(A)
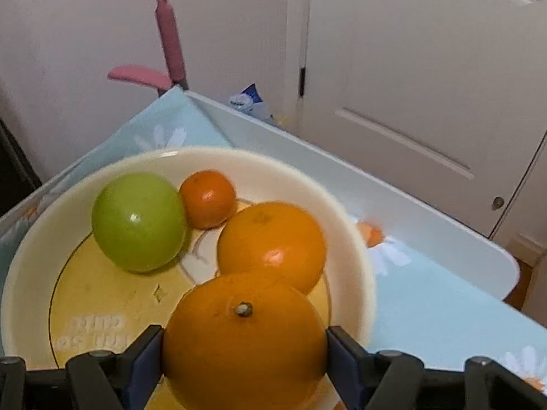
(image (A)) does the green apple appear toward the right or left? Left
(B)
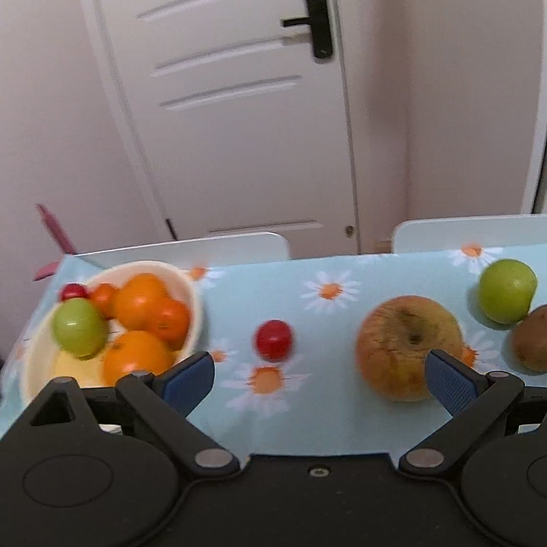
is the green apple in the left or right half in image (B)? Left
